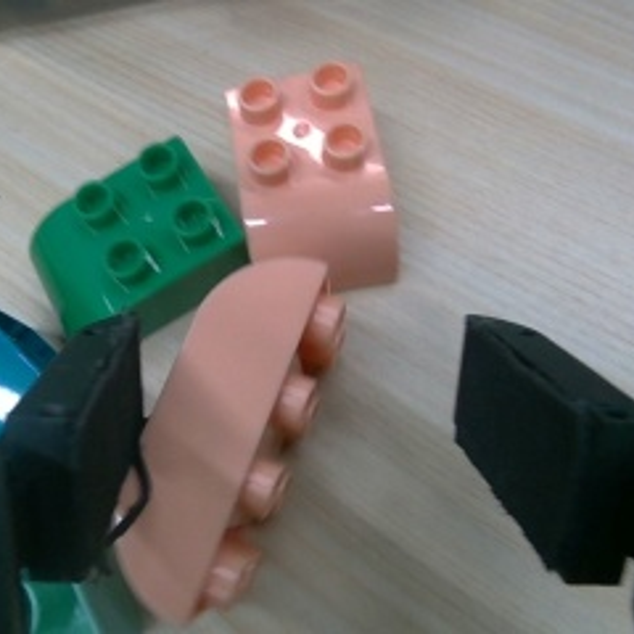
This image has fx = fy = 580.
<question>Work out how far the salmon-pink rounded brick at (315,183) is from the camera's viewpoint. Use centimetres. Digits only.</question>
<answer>12.1</answer>
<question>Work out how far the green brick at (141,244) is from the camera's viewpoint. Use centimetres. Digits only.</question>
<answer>11.8</answer>
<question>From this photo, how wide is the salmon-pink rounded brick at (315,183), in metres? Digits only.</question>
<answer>0.031</answer>
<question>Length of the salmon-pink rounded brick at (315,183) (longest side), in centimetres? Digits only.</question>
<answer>4.8</answer>
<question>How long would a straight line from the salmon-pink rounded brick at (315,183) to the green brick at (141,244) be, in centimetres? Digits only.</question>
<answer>3.9</answer>
